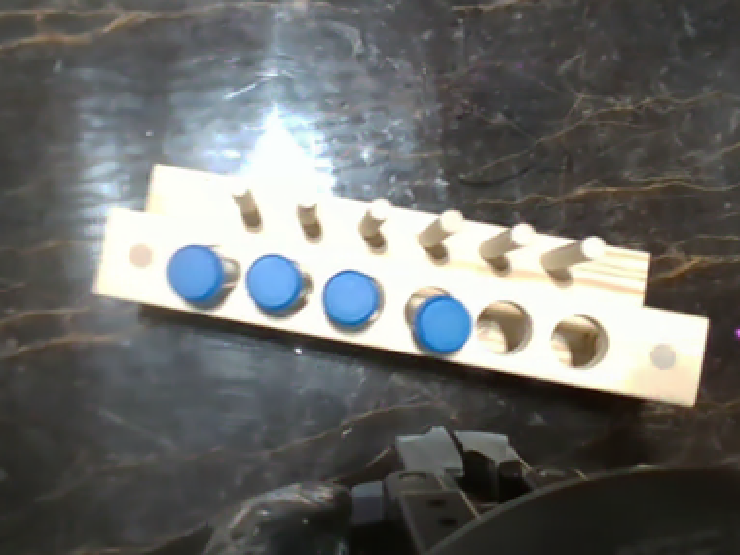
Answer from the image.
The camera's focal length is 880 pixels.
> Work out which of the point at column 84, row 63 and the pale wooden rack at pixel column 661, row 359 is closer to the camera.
The pale wooden rack at pixel column 661, row 359
